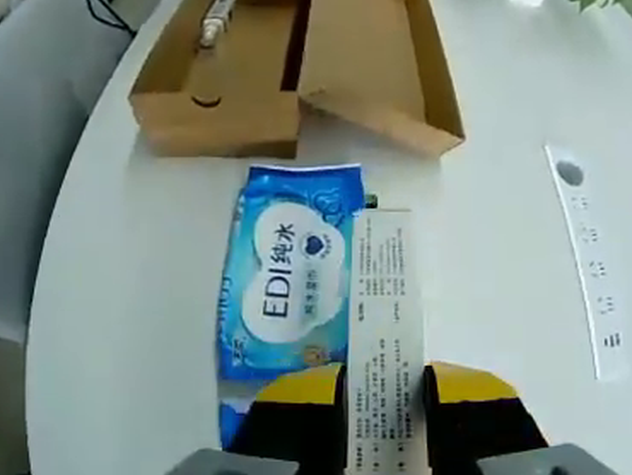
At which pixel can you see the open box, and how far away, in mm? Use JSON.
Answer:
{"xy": [292, 45], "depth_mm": 414}

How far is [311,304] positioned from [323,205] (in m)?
0.082

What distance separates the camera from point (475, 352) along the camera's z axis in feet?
0.903

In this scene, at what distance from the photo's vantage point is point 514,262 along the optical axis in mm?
308

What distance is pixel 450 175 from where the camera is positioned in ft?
1.135

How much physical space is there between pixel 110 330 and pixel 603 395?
471 mm

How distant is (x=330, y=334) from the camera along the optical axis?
24.6 cm

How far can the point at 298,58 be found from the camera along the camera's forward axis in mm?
402

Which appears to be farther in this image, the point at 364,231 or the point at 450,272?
the point at 450,272

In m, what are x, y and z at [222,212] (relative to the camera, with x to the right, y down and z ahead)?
(-0.086, -0.022, 0.325)

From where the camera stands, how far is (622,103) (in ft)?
1.376

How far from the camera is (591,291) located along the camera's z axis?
29.3 cm

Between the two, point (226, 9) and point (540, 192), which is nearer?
point (540, 192)

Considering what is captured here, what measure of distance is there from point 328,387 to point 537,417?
0.268 m

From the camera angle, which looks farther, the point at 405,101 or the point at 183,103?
the point at 405,101

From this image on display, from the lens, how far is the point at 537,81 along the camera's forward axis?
0.418 m

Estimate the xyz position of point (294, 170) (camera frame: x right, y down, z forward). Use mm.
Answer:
(-18, -55, 293)

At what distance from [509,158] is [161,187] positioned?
376 mm
